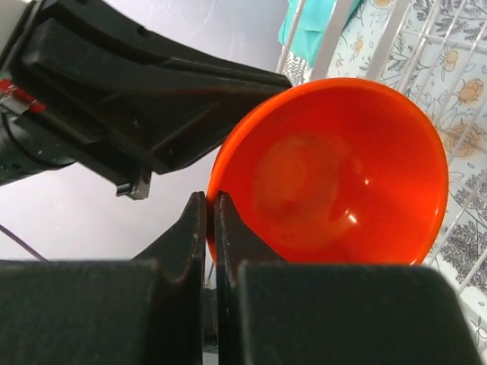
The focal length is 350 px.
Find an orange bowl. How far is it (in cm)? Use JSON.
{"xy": [332, 169], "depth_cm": 18.6}
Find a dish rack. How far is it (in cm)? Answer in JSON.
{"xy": [422, 35], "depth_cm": 33.1}
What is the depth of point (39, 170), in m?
0.21
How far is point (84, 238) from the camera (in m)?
0.81
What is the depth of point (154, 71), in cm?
16.5
